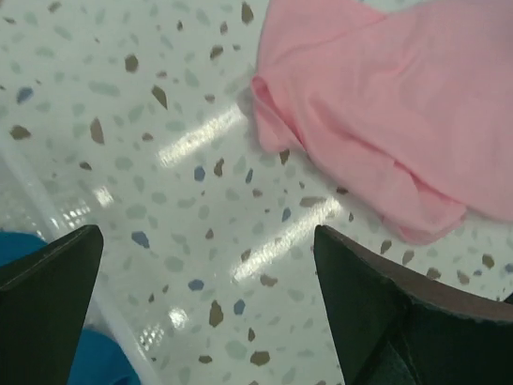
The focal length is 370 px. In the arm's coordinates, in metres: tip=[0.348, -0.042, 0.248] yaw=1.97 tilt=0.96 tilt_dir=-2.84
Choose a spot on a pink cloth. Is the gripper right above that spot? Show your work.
Pink cloth: pixel (400, 101)
Where the gripper would land: (184, 221)
Gap right in the image ≈ 0.256 m
Gap up in the image ≈ 0.141 m
Image right, in the arm's axes = (cos(yaw), sin(yaw)) = (cos(1.97), sin(1.97)) = (-0.389, 0.921)
Image up, in the arm's axes = (-sin(yaw), cos(yaw)) = (-0.921, -0.389)
Move = gap right * image right + gap up * image up = 0.256 * (-0.389, 0.921) + 0.141 * (-0.921, -0.389) = (-0.229, 0.181) m
Goal = tip + move = (0.348, -0.042) + (-0.229, 0.181) = (0.119, 0.139) m
Length of the move = sqrt((-0.229)^2 + 0.181^2) = 0.292 m
Lined up (within 0.02 m)? 0.292 >= 0.02, so no
